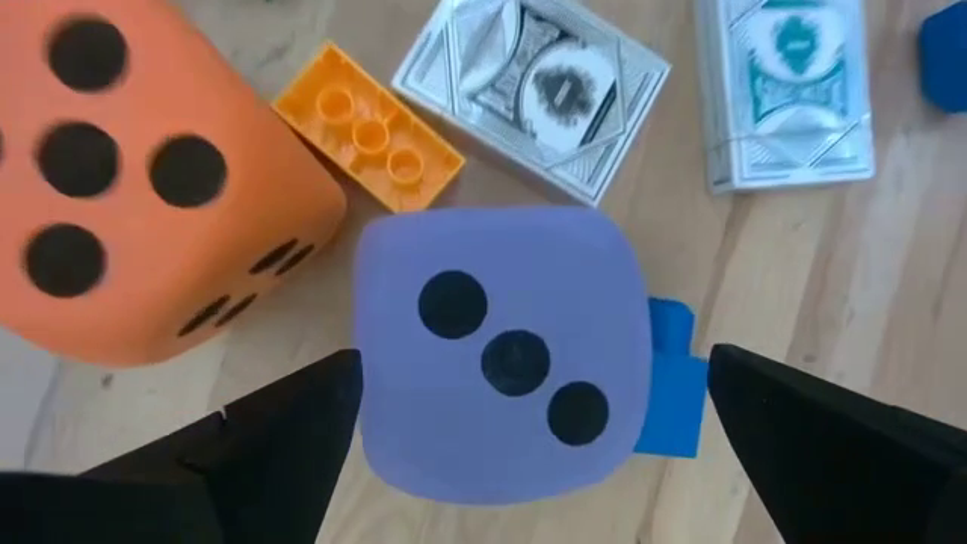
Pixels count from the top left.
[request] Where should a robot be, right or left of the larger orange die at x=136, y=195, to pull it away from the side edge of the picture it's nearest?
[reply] Right.
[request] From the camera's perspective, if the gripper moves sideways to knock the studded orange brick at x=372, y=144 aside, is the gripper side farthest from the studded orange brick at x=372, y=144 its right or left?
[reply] Right.
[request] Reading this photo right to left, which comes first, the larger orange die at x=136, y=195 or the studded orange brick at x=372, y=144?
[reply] The studded orange brick.
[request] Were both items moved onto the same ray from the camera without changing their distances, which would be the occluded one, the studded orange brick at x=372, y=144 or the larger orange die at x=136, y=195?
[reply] The studded orange brick.
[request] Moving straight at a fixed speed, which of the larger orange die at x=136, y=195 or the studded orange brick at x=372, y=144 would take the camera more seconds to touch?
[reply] The studded orange brick.
